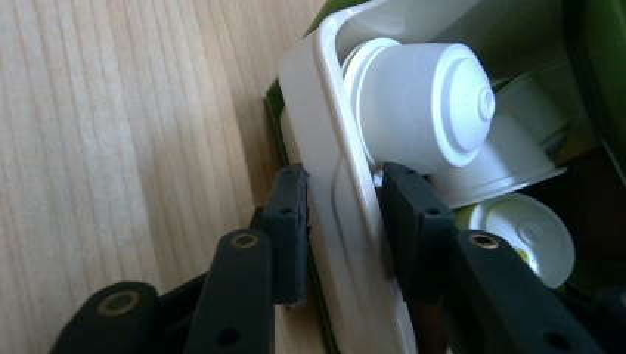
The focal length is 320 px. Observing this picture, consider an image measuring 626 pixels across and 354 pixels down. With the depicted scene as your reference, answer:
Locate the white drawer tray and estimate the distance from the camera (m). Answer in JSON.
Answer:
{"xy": [347, 244], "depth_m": 0.090}

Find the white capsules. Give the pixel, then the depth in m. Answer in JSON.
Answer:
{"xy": [424, 106], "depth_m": 0.095}

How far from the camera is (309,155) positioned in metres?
0.096

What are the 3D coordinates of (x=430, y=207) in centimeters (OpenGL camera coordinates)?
(2.7, -0.7, -7.4)

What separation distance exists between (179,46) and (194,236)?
7.5 cm

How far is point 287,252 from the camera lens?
0.236 ft

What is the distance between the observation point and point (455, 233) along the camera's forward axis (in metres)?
0.071

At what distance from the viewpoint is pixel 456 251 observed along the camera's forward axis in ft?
0.217

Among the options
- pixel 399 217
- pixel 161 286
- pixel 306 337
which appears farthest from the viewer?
pixel 306 337

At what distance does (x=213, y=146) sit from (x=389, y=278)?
8.4 centimetres

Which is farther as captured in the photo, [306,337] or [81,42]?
[306,337]

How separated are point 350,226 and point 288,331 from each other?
0.072 metres

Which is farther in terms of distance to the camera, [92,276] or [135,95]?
[135,95]

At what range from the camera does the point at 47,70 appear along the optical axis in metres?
0.092

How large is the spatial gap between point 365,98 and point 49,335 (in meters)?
0.107

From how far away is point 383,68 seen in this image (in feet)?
0.340

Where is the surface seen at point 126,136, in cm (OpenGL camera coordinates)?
(-6.1, 1.3, -10.4)

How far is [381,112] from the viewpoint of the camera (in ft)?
0.329

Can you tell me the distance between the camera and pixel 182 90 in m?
0.123
